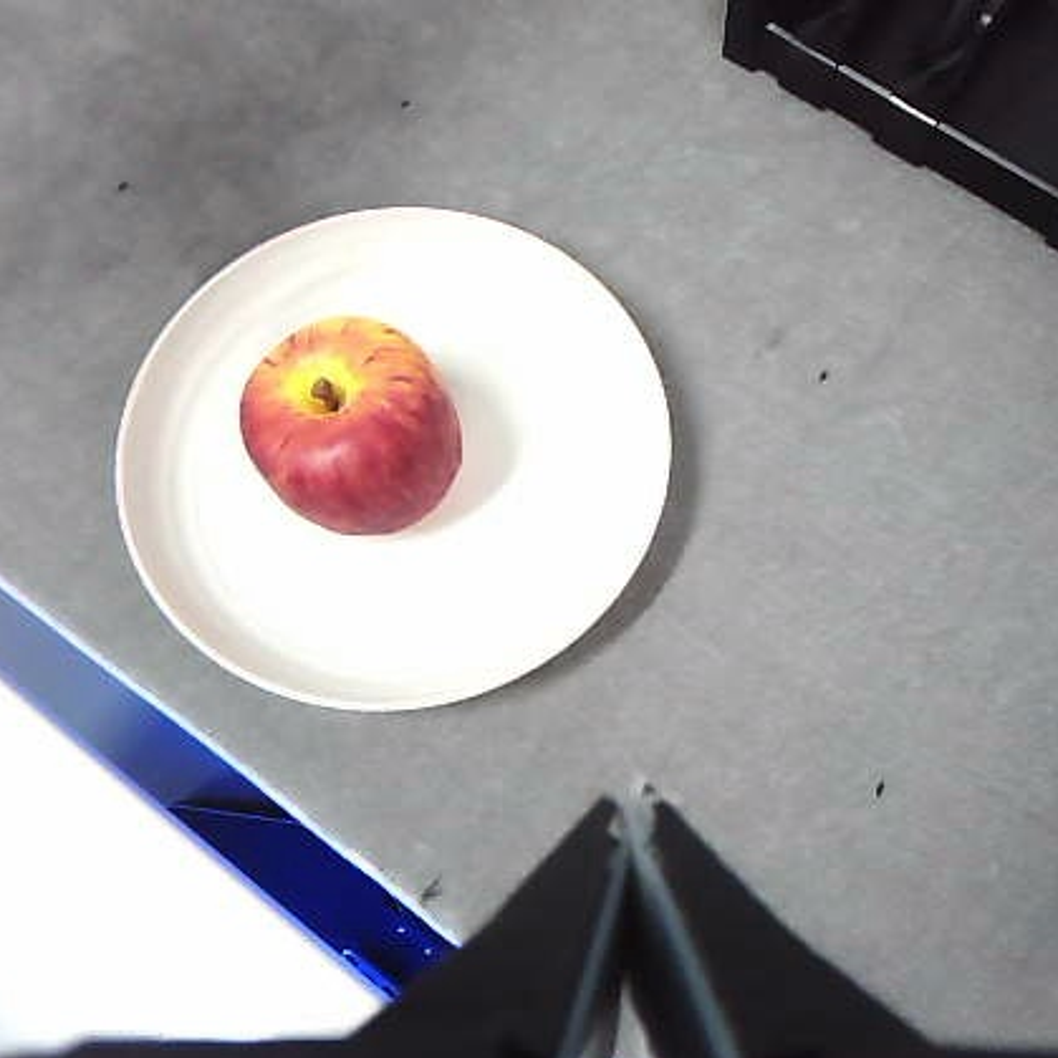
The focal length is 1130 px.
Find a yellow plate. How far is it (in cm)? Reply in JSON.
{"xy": [536, 541], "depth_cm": 43.0}
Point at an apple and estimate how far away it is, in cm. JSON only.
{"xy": [347, 425], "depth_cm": 37.0}
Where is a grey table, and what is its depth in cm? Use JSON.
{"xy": [955, 635], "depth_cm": 42.7}
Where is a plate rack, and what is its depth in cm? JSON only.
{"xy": [1006, 114], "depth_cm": 49.1}
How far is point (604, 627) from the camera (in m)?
0.426
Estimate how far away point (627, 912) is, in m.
0.111
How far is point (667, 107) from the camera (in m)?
0.494
